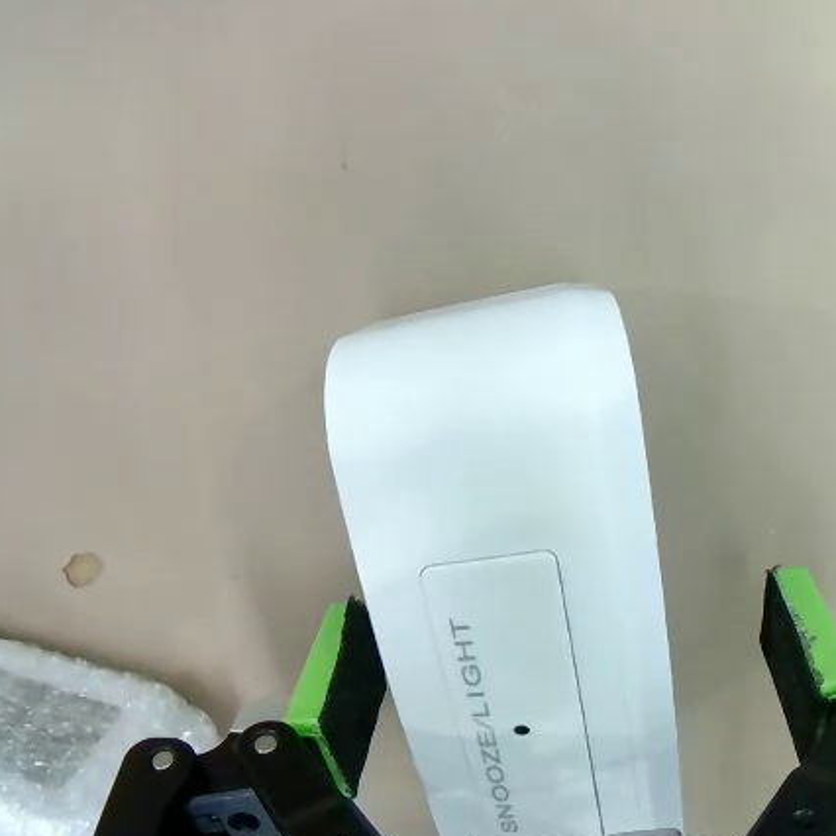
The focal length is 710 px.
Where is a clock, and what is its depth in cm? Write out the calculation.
Location: (487, 432)
Endpoints: (364, 593), (657, 553)
Size in pixels = √((657 − 364)² + (593 − 553)²) = 296 px
Actual size ≈ 4.7 cm
Distance from the camera = focal length × actual size ÷ size in pixels = 710 × 4.7 ÷ 296 = 11.3 cm
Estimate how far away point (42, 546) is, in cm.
17.5
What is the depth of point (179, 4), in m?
0.150
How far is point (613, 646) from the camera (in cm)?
11.0
